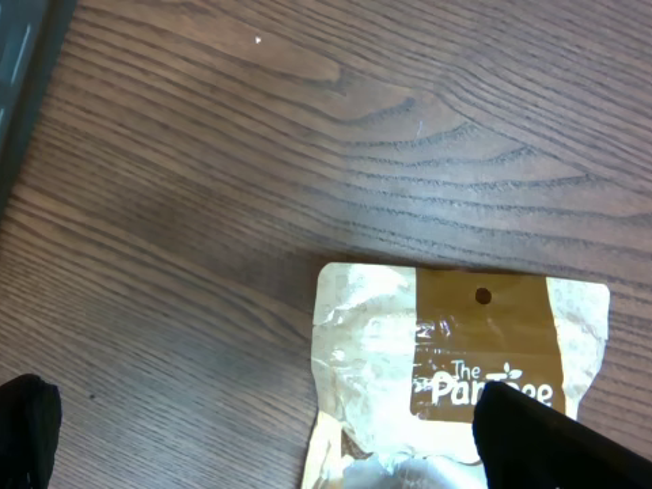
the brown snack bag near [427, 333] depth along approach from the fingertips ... 3.3 inches
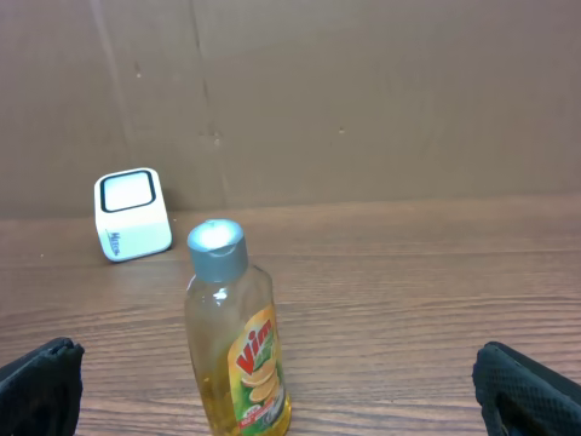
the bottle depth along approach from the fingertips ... 3.9 inches
